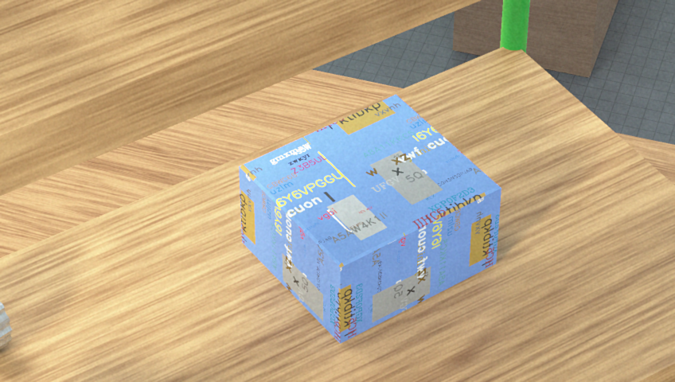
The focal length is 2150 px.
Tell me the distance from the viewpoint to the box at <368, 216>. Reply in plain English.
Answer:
The picture puts the box at <368, 216> at a depth of 694 mm.
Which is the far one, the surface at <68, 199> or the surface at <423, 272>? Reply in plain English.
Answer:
Of the surface at <68, 199> and the surface at <423, 272>, the one with the larger depth is the surface at <68, 199>.
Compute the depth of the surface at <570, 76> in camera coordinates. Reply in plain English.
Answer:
The surface at <570, 76> sits 2613 mm from the camera.
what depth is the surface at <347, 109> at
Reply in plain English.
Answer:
Measured from the camera, the surface at <347, 109> is 1126 mm away.
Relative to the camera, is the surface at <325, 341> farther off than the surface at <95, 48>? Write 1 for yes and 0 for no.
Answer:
1
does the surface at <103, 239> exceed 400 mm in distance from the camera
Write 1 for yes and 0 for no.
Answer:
1
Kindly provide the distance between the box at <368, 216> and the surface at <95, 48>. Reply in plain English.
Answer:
Measured point to point, the box at <368, 216> and the surface at <95, 48> are 213 mm apart.
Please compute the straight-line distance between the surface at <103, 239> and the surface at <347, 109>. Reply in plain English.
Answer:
The surface at <103, 239> and the surface at <347, 109> sit about 401 mm from each other.
